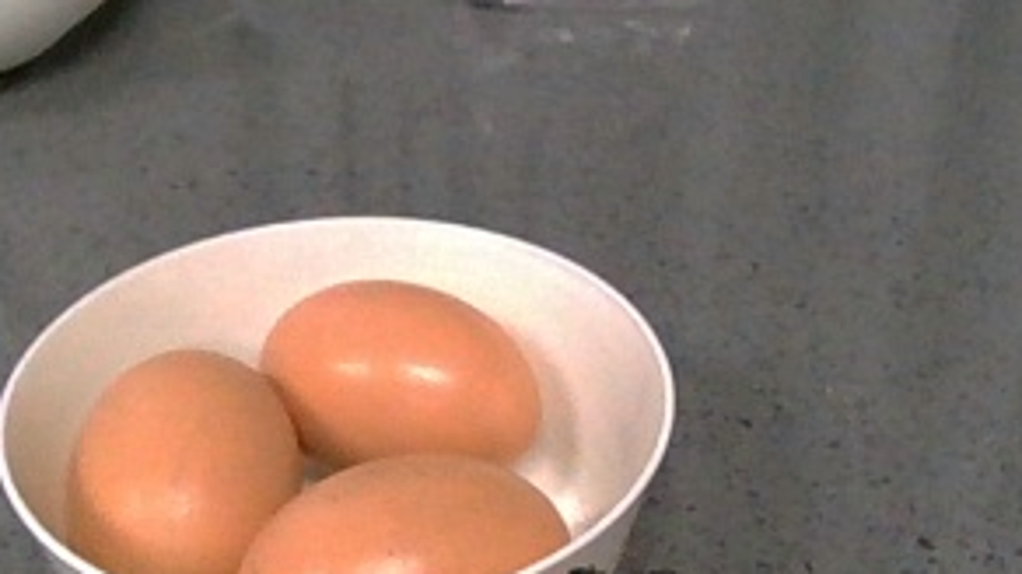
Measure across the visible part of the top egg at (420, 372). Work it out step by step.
True size ≈ 5.2 cm
Edges: (264, 372), (533, 372)
Size in pixels = 533 − 264 = 269 px
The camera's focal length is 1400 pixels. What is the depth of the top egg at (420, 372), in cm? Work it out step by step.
Distance from the camera = focal length × true size ÷ size in pixels = 1400 × 5.2 ÷ 269 = 27.1 cm
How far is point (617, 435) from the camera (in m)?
0.261
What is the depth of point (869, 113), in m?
0.456
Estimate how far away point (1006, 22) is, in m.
0.525
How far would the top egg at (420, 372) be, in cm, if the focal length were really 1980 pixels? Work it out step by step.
Distance from the camera = focal length × true size ÷ size in pixels = 1980 × 5.2 ÷ 269 = 38.3 cm
